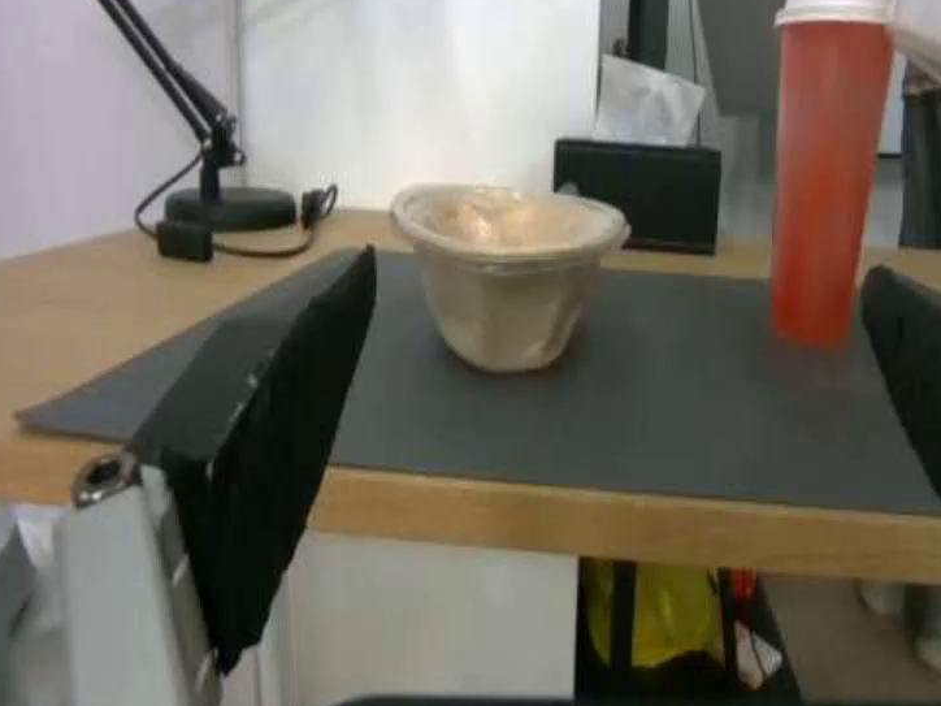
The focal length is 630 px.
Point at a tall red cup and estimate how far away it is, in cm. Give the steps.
Location: (829, 169)
Edge pixels: (776, 129), (881, 130)
Size in pixels = sqrt((881 - 776)^2 + (130 - 129)^2) = 105 px
Actual size ≈ 6.9 cm
Distance = focal length * actual size / size in pixels = 630 * 6.9 / 105 = 41.4 cm
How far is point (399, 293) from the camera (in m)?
0.523
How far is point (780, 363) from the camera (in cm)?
42.8
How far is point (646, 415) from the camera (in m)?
0.350
